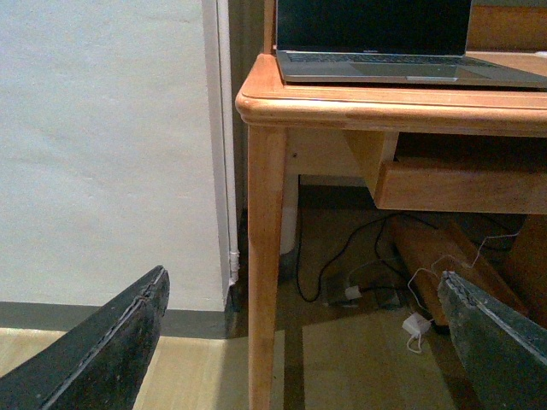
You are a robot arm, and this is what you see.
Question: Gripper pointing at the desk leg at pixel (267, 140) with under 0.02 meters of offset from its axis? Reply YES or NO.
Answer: NO

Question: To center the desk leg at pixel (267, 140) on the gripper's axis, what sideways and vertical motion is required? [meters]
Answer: 0.014 meters left and 0.039 meters down

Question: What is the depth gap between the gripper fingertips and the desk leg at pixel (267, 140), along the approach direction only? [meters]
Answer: 0.245 meters

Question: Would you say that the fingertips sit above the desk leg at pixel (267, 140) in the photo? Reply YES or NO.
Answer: NO

